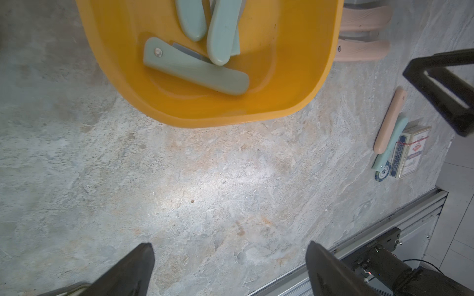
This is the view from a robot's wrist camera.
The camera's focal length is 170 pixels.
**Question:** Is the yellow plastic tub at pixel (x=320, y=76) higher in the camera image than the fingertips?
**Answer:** Yes.

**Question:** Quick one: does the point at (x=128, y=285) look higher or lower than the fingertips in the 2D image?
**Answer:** In the 2D image, the point at (x=128, y=285) appears lower than the fingertips.

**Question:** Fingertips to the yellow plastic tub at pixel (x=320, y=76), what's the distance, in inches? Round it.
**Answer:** 5 in in a straight line.

